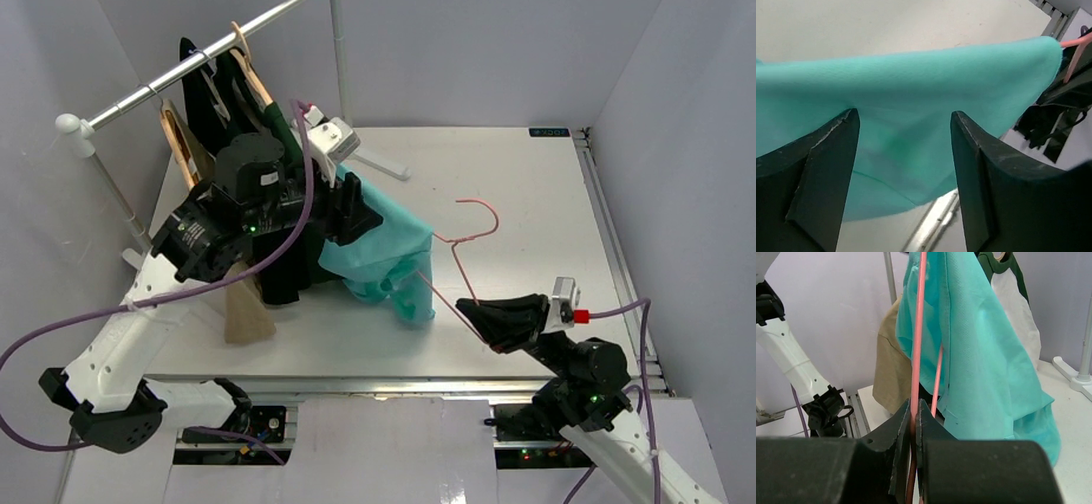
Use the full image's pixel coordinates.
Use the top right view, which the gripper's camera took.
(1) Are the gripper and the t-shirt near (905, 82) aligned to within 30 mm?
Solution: Yes.
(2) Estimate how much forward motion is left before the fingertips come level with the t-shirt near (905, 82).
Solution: Roughly 1.0 cm.
